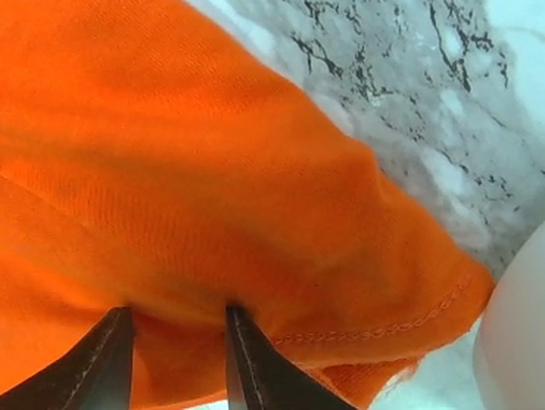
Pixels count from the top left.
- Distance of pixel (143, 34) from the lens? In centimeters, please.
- I'd say 12.6 cm.
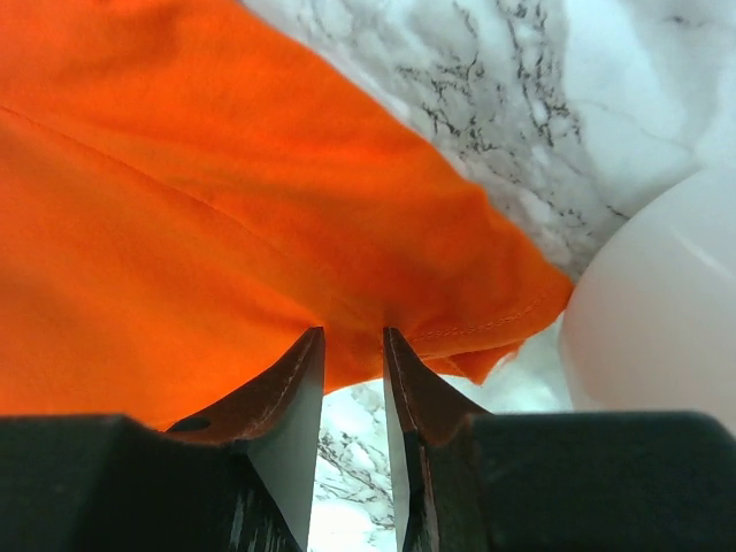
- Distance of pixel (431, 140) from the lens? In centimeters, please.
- I'd say 13.5 cm.
